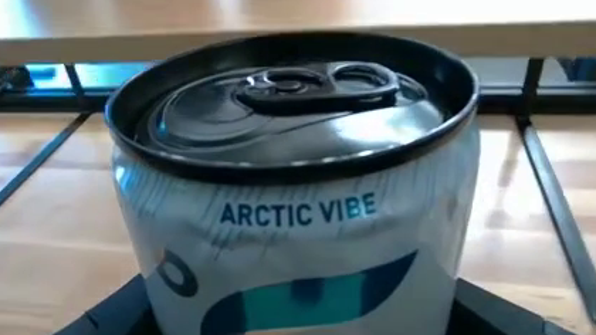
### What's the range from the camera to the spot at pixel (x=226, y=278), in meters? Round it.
0.06 meters

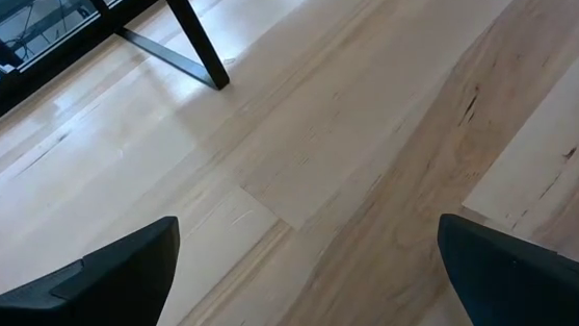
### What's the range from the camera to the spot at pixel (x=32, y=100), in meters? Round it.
0.31 meters

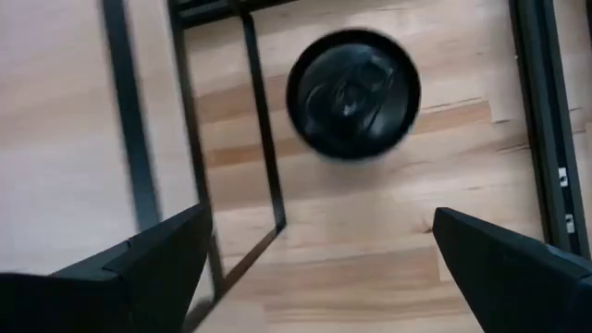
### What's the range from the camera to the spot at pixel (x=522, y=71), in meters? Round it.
0.26 meters

